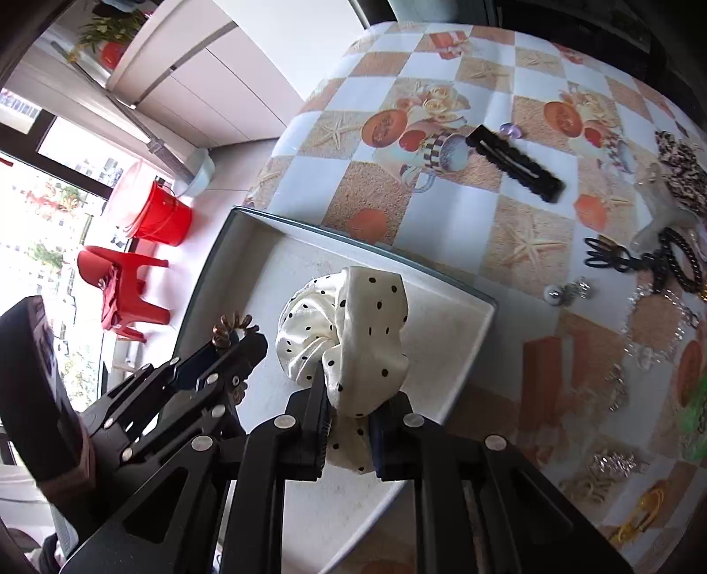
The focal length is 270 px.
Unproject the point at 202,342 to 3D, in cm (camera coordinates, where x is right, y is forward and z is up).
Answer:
(-13.5, 22.9, -3.8)

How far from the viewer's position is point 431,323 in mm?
164

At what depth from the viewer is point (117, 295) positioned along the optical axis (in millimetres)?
963

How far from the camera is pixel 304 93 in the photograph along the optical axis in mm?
532

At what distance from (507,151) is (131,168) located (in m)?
1.634

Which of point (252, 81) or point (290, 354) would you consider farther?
point (252, 81)

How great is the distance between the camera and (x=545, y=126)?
151 mm

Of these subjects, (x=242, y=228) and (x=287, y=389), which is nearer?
(x=287, y=389)

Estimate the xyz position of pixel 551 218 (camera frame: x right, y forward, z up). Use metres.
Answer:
(0.144, 0.145, 0.058)

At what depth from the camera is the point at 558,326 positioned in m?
0.134

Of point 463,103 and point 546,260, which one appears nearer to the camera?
point 546,260

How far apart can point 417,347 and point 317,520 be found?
16.1 centimetres

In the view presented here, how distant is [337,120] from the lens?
0.232 m

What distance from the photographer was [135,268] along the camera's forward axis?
42.70 inches

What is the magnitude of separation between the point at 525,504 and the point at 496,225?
0.549 feet

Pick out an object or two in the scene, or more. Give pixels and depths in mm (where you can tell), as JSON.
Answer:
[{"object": "red stool", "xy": [124, 292], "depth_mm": 992}, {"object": "long black hair clip", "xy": [515, 164], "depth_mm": 156}, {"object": "checked tablecloth", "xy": [442, 66]}, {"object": "red bucket", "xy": [164, 217], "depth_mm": 1103}, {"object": "leopard-print scrunchie", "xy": [683, 172]}, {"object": "cream polka-dot scrunchie", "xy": [354, 336], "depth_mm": 89}]

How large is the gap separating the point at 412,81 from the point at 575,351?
286 millimetres

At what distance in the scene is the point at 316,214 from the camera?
0.713 ft
